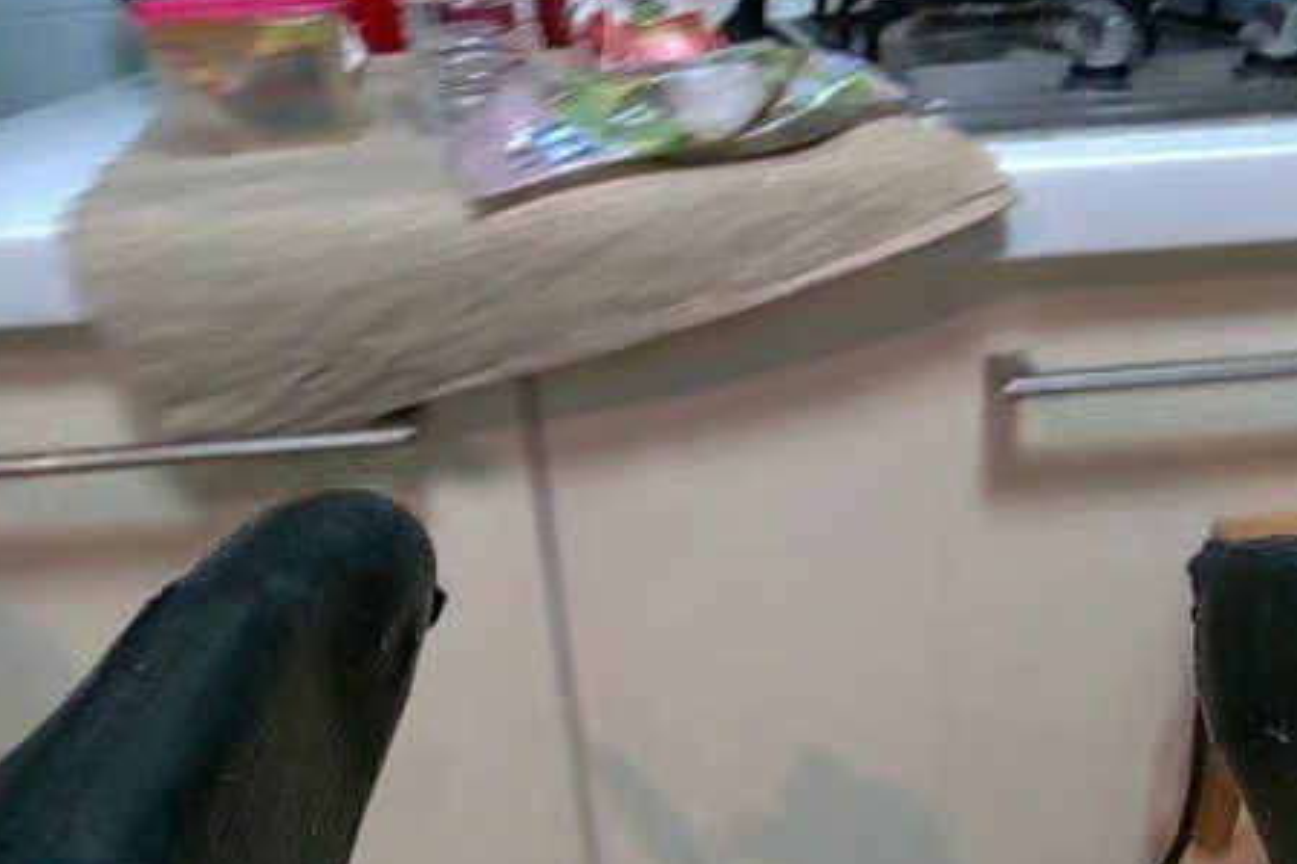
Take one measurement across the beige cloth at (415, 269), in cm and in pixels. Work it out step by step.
Real size ≈ 32.7 cm
Endpoints: (88, 296), (972, 224)
Apparent size = √((972 − 88)² + (296 − 224)²) = 887 px
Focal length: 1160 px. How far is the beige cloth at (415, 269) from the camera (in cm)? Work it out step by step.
Distance from the camera = focal length × real size / apparent size = 1160 × 32.7 / 887 = 42.8 cm
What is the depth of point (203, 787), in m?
0.063
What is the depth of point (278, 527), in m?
0.085
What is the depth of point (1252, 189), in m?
0.431
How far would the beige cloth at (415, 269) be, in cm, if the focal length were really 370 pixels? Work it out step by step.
Distance from the camera = focal length × real size / apparent size = 370 × 32.7 / 887 = 13.6 cm
